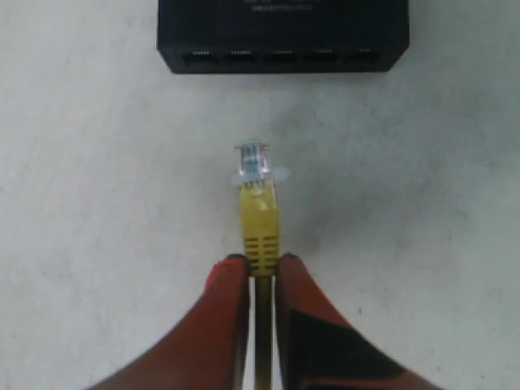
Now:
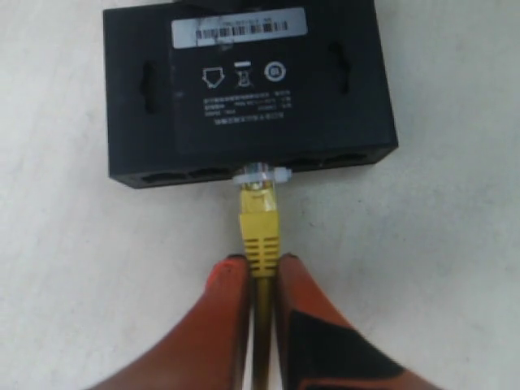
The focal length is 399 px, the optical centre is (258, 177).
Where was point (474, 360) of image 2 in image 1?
[458, 236]
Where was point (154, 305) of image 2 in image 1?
[188, 184]
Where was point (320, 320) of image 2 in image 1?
on the gripper
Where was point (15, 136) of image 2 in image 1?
[66, 38]
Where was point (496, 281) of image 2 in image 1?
[481, 172]
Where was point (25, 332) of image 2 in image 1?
[79, 202]
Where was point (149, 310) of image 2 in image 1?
[183, 188]
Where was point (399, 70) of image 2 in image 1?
out of view
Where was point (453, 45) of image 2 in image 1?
out of view
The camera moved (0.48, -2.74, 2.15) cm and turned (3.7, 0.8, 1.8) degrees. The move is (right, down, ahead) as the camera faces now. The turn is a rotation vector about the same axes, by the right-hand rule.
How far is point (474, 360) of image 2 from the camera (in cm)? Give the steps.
Match in image 1: (458, 236)
Lens distortion: small
With the camera's turn undone = (458, 236) rotated by (-3.7, -0.8, -1.8) degrees = (455, 256)
Parallax in y = 256 − 360 = -104 px
Pixels from centre = 256 − 177 = 79 px
Depth = (focal length × move down − pixels from centre × move ahead) ÷ parallax = (399 × (-2.74) − 79 × 2.15) ÷ (-104) = (-1093.26 − 169.85) ÷ (-104) = -1263.11 ÷ (-104) = 12.1 cm
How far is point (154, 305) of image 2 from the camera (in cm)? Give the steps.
Match in image 1: (188, 184)
Lens distortion: small
With the camera's turn undone = (188, 184) rotated by (-3.7, -0.8, -1.8) degrees = (183, 212)
Parallax in y = 212 − 305 = -93 px
Pixels from centre = 212 − 177 = 35 px
Depth = (focal length × move down − pixels from centre × move ahead) ÷ parallax = (399 × (-2.74) − 35 × 2.15) ÷ (-93) = (-1093.26 − 75.25) ÷ (-93) = -1168.51 ÷ (-93) = 12.6 cm
